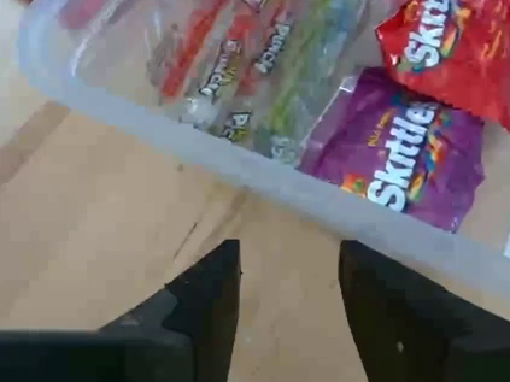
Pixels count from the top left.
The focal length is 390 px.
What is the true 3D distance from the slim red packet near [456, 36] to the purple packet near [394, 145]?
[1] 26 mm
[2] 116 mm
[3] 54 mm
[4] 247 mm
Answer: 3
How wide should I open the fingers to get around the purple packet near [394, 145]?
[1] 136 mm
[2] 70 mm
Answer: 2
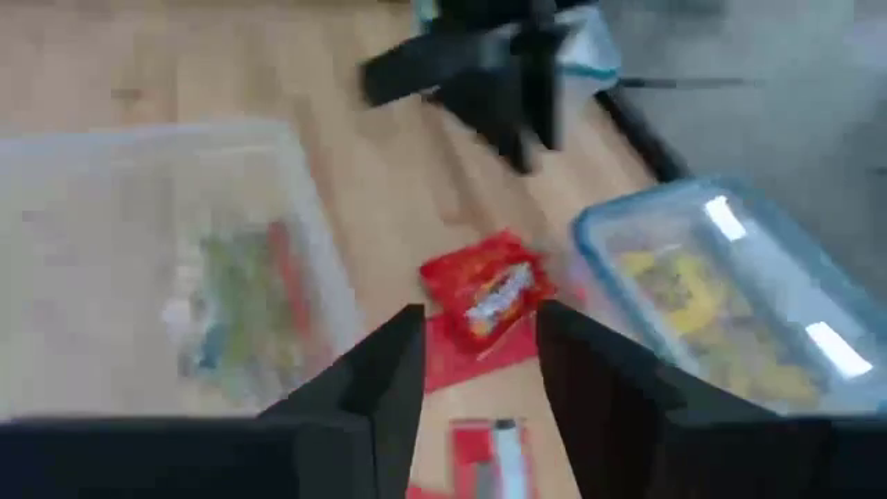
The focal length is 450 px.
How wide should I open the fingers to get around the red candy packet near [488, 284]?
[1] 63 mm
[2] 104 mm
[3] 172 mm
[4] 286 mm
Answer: 1
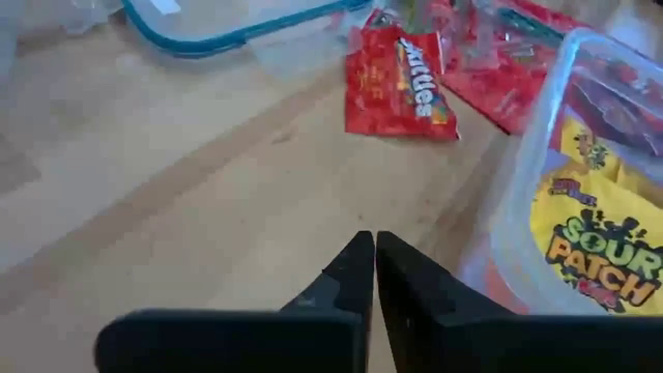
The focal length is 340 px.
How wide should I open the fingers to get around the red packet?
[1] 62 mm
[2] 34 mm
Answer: 1
